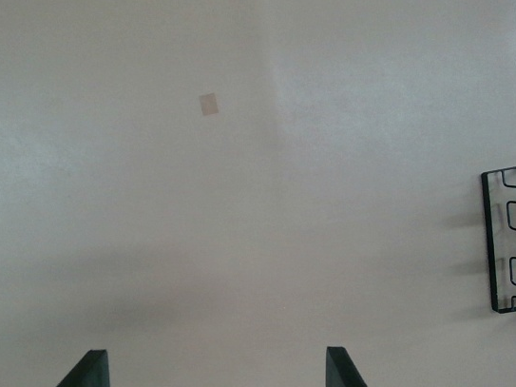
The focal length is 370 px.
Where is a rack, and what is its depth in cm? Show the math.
Location: (512, 190)
Edge pixels: (512, 167), (512, 311)
Span in pixels = 311 − 167 = 144 px
Real span ≈ 22.9 cm
Depth = focal length × real span ÷ span in pixels = 370 × 22.9 ÷ 144 = 58.8 cm
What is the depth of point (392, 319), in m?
0.588
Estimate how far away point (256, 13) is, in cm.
53.3
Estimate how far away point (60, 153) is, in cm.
55.0
